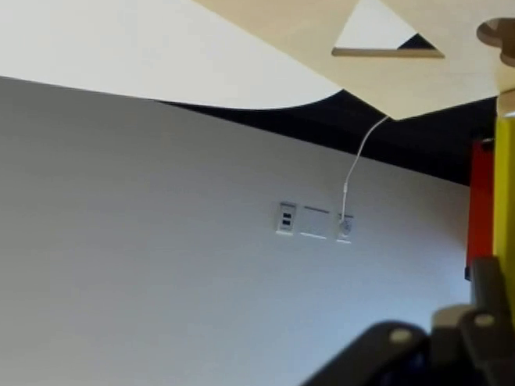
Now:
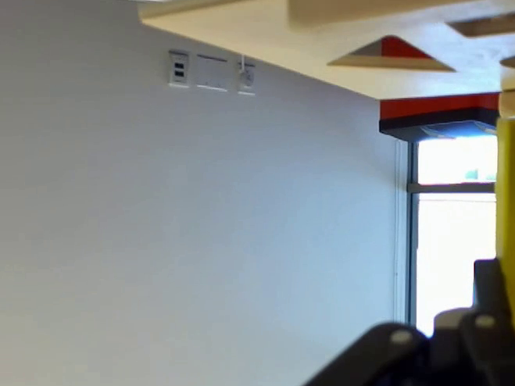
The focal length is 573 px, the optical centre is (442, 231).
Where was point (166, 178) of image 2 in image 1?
[263, 316]
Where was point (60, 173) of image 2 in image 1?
[172, 307]
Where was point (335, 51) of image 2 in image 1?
[332, 30]
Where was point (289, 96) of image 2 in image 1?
[382, 244]
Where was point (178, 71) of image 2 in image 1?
[285, 220]
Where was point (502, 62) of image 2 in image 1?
[479, 34]
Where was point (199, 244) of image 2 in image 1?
[285, 383]
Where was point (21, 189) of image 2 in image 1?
[136, 320]
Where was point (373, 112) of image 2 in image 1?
[460, 262]
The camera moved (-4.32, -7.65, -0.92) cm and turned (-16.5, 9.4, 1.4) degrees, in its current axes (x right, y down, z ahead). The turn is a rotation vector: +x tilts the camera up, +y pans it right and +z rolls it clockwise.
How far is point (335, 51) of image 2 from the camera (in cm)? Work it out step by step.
Same point in image 1: (332, 30)
Lens distortion: small
Without the rotation = (332, 30) rotated by (16.5, -9.4, -1.4) degrees = (193, -196)
Disparity in y = -196 - 51 = -247 px
Pixels from centre = -196 - 231 = -427 px
Depth = (focal length · move down - pixels from centre · move ahead) / disparity = (573 · (-7.65) - (-427) · (-0.92)) / (-247) = (-4383.45 - 392.84) / (-247) = -4776.29 / (-247) = 19.3 cm
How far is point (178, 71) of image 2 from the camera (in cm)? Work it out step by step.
Same point in image 1: (285, 220)
Lens distortion: small
Without the rotation = (285, 220) rotated by (16.5, -9.4, -1.4) degrees = (164, 48)
Disparity in y = 48 - 71 = -23 px
Pixels from centre = 48 - 231 = -183 px
Depth = (focal length · move down - pixels from centre · move ahead) / disparity = (573 · (-7.65) - (-183) · (-0.92)) / (-23) = (-4383.45 - 168.36) / (-23) = -4551.81 / (-23) = 197.9 cm
